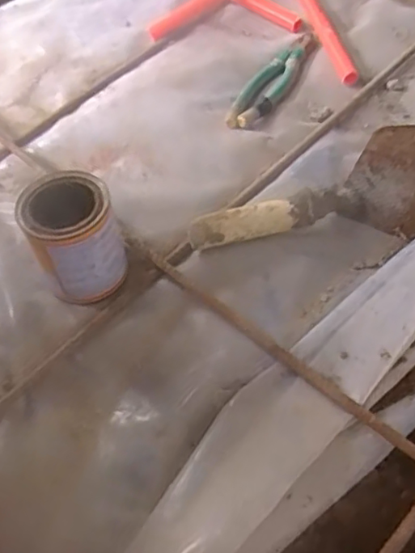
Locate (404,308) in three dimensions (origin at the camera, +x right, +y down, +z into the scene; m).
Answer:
(0.171, 0.028, 0.495)

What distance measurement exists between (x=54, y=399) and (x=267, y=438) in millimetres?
203

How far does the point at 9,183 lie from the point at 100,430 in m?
0.364

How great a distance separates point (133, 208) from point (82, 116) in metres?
0.189

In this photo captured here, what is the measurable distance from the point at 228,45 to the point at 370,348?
53.4 cm

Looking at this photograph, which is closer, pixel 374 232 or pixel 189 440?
pixel 189 440

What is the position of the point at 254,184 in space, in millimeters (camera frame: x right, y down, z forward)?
(52, -102, 646)

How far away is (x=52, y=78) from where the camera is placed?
0.830 m

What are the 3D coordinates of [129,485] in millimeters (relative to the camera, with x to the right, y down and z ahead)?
(-63, 169, 451)

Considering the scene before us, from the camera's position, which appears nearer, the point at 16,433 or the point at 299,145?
the point at 16,433

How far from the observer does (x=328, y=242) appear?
1.934 feet

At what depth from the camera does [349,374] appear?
0.479 metres

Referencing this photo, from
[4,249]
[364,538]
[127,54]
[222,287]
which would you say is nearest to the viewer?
[364,538]

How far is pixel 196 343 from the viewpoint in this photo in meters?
0.527

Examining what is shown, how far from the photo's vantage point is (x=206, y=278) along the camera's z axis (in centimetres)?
56.3

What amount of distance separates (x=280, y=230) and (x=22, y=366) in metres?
0.283

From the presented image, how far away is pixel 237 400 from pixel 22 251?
12.19 inches

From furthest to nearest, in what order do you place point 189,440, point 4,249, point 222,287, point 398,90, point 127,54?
point 127,54, point 398,90, point 4,249, point 222,287, point 189,440

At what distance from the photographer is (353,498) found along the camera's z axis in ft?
1.442

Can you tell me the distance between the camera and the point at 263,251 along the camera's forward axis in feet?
1.904

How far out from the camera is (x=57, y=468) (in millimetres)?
473

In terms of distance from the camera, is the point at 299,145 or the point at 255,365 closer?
the point at 255,365

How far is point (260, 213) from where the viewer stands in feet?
1.863
